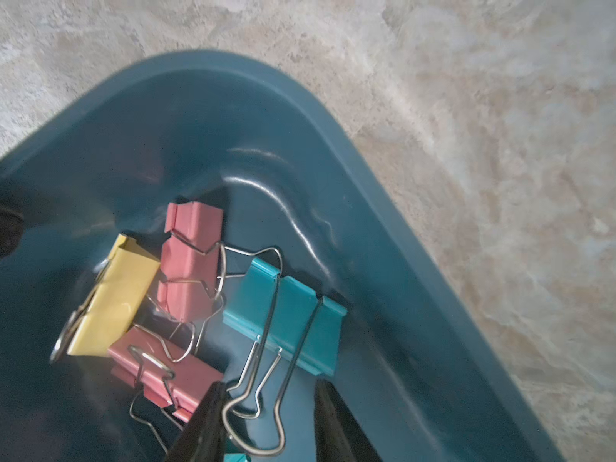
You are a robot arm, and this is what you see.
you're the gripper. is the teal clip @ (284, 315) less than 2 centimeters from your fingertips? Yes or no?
no

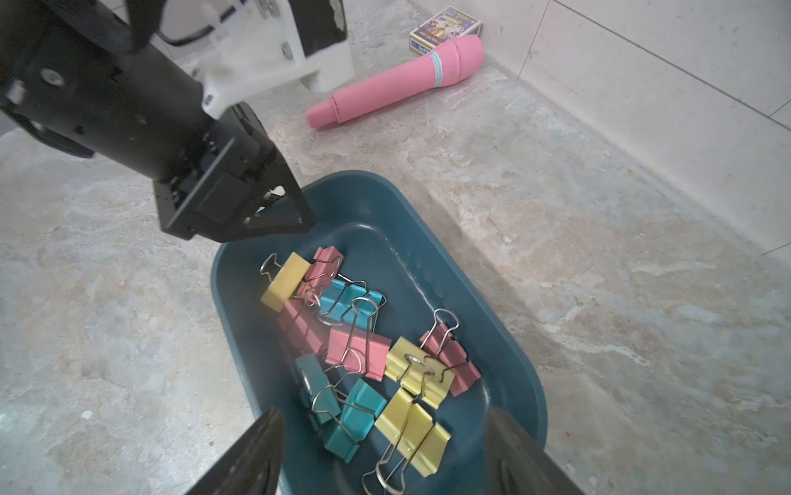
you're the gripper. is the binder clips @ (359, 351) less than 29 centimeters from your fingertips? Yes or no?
yes

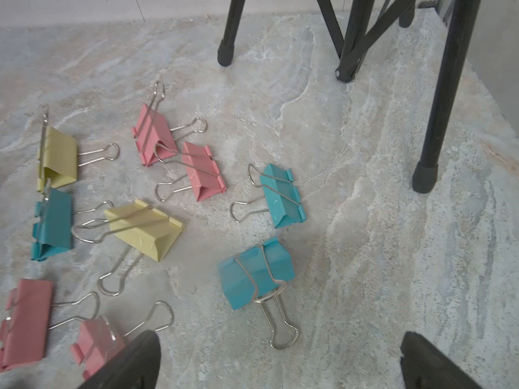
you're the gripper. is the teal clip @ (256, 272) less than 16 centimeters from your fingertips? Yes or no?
yes

